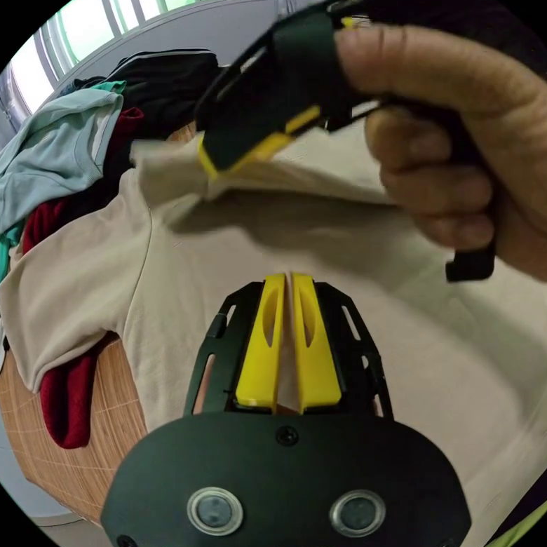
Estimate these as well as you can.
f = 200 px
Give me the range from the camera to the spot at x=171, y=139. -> It's 42.6 cm away.
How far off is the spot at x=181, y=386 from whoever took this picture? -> Estimated at 16.4 cm.
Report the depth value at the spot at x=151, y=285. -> Depth: 20.5 cm.
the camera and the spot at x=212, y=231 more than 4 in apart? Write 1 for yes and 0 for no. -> 1
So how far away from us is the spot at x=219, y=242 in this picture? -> Looks like 21.7 cm.
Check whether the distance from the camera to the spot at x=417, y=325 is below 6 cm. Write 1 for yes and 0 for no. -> 0
